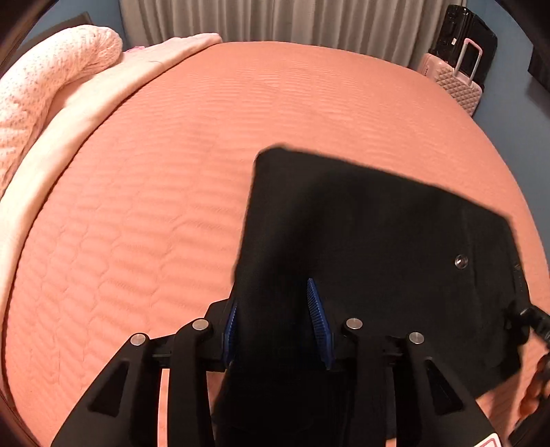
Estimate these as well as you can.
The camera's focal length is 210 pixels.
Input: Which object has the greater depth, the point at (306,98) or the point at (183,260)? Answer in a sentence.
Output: From the camera's viewpoint, the farther of the point at (306,98) and the point at (183,260) is the point at (306,98).
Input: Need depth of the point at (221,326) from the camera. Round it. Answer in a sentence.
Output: Relative to the camera, the point at (221,326) sits at a depth of 8 cm.
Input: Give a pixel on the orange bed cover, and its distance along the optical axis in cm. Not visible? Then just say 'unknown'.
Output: (137,206), 19 cm
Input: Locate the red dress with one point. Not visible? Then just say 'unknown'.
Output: unknown
